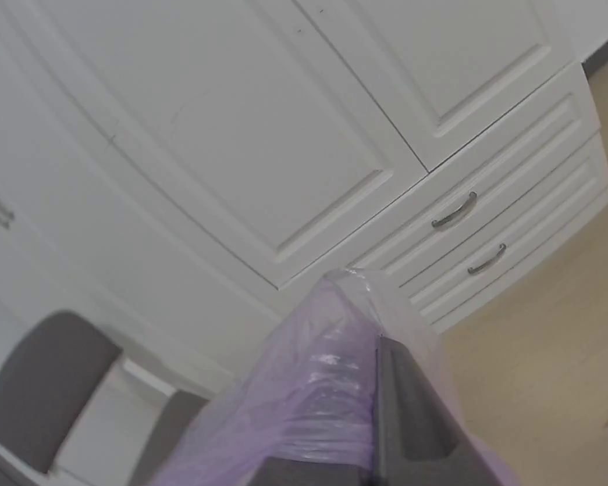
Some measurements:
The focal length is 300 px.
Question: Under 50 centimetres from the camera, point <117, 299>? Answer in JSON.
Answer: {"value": false}

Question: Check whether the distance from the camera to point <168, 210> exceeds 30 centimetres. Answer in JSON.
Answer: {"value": true}

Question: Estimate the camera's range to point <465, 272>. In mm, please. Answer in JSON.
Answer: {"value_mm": 652}

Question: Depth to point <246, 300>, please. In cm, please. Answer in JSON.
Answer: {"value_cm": 69.1}

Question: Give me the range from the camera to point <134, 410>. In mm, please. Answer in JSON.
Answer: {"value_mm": 1024}

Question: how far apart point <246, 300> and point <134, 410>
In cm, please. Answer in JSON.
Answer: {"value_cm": 78.8}

